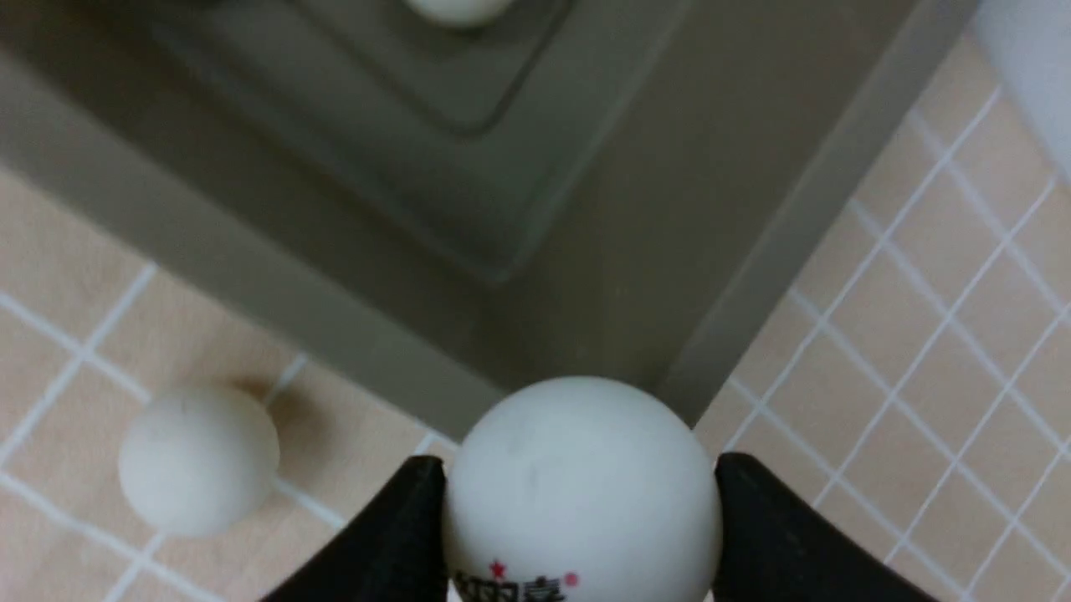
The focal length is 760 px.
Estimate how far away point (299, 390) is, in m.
0.225
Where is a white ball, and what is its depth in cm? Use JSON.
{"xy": [581, 508], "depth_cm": 9.4}
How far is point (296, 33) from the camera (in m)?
0.201
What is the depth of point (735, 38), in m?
0.216
